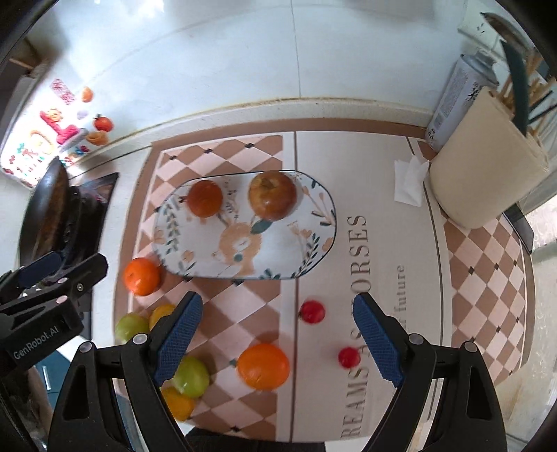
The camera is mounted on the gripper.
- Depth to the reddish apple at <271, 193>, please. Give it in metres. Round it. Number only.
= 0.26
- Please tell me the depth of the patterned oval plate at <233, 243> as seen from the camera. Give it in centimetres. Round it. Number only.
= 30
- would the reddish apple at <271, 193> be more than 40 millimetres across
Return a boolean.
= True
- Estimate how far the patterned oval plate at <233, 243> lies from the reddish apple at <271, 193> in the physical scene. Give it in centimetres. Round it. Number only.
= 10
